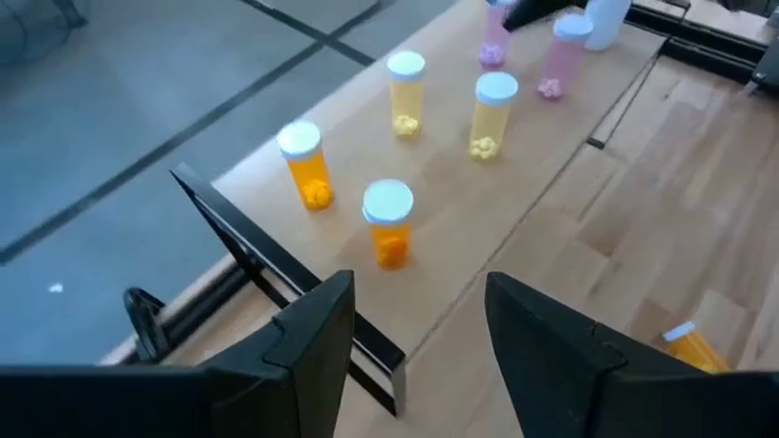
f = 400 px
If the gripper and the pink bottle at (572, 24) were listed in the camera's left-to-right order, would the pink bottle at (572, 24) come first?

no

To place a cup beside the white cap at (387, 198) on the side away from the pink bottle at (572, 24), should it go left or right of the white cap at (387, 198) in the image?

left

